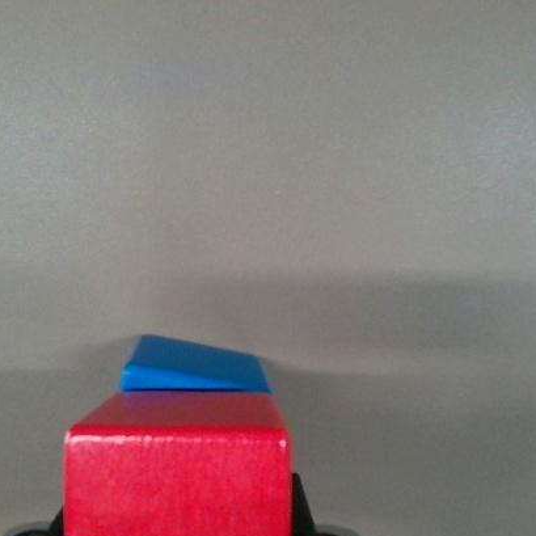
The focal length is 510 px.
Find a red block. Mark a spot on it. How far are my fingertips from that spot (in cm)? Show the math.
Where the fingertips would meet: at (195, 501), depth ≈ 16.4 cm
Red block: at (180, 484), depth ≈ 11.7 cm
Ahead = object depth - fingertip depth = 11.7 - 16.4 = -4.7 cm
Right of the fingertips ≈ 0.0 cm
Down from the fingertips ≈ -2.1 cm
Distance = √(ahead² + right² + down²) = √((-4.7)² + 0.0² + (-2.1)²) = 5.1 cm
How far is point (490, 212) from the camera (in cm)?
20.7
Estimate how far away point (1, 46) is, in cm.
19.1
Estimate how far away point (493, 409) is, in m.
0.22
